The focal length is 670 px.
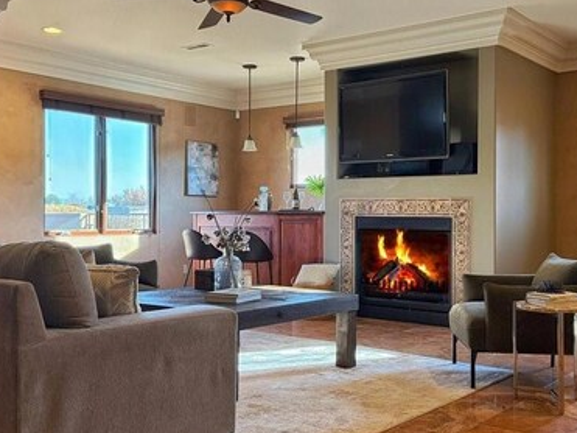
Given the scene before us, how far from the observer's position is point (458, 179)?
5878mm

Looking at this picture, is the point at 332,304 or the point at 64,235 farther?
the point at 64,235

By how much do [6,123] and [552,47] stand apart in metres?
5.44

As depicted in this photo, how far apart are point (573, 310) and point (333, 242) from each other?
11.5 ft

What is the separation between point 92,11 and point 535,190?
4.31 metres

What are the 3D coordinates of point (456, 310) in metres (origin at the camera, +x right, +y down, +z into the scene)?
(1.05, 0.59, 4.09)

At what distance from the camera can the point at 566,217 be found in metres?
6.57

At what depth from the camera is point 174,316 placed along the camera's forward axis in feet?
8.83

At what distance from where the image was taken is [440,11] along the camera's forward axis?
18.1 ft

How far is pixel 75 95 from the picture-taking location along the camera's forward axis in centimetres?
745

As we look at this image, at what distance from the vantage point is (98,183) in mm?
7770

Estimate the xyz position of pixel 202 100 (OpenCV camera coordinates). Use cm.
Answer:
(-111, -152, 888)

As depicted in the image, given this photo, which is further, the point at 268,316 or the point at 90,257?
the point at 90,257

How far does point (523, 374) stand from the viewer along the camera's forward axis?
13.7ft

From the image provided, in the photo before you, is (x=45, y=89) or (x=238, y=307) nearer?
(x=238, y=307)

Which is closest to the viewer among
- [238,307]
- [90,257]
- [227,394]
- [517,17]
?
[227,394]

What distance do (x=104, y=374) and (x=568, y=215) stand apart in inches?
214

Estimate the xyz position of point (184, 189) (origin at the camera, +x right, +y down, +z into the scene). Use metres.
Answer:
(-1.32, -0.34, 8.58)

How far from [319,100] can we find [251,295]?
5126mm

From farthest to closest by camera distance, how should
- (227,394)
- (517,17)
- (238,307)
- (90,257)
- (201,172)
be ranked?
1. (201,172)
2. (517,17)
3. (90,257)
4. (238,307)
5. (227,394)

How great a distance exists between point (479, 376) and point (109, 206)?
5071mm

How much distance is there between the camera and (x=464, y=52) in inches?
232

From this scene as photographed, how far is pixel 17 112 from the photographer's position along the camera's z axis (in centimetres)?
702
